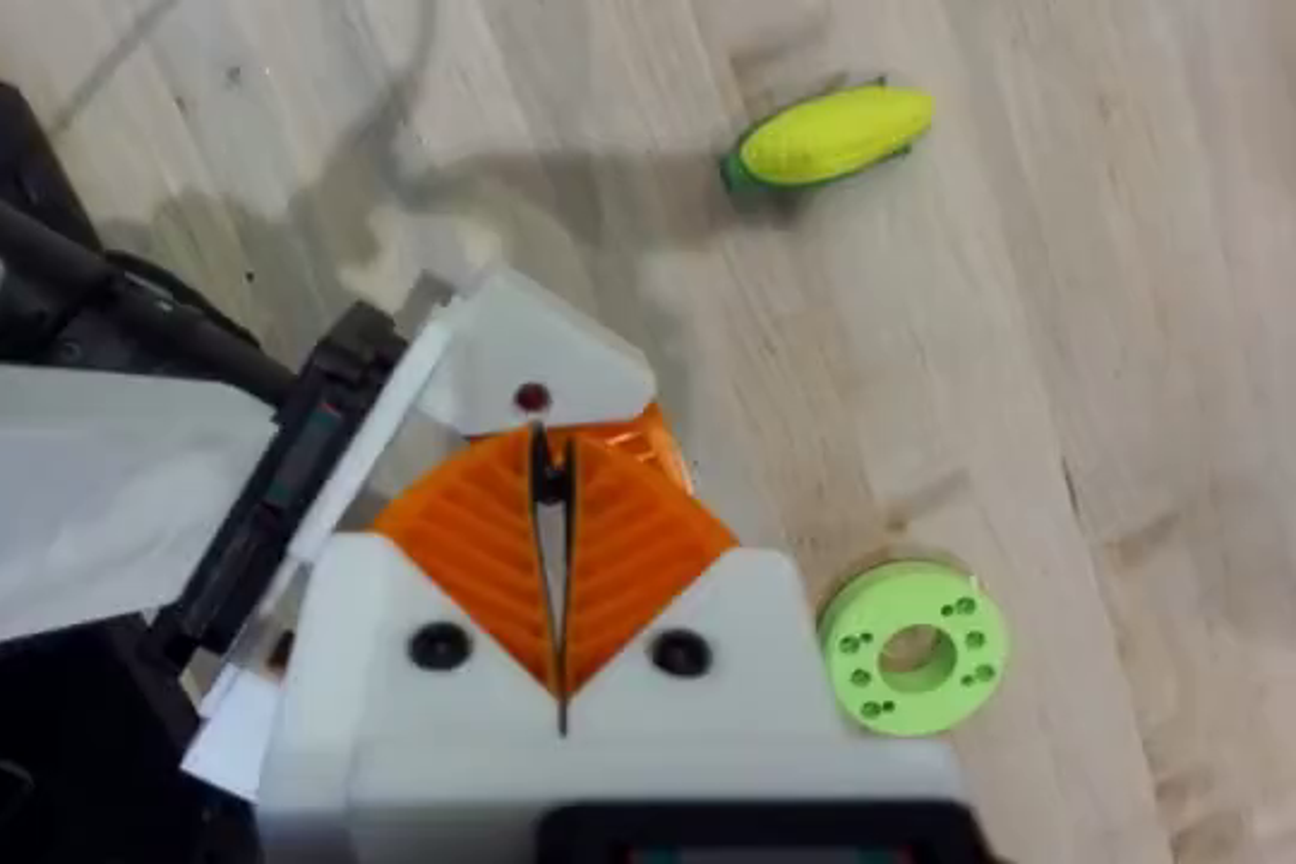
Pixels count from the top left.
Grasp planning: width of the yellow corn vegetable? I need it in cm. Reply in plain English.
The yellow corn vegetable: about 3.6 centimetres.

How long would the yellow corn vegetable be if I held it up to a ruler? I need it in cm. Reply in plain English.
It comes to about 9.1 centimetres.

Distance of the white holder at (529, 373) relative to the yellow corn vegetable at (831, 133)? I need it in cm. Reply in plain English.
Straight line: 21.3 centimetres.

What distance separates the white holder from the camera? I need it in cm. Reply in plain English.
About 22.0 centimetres from the camera.

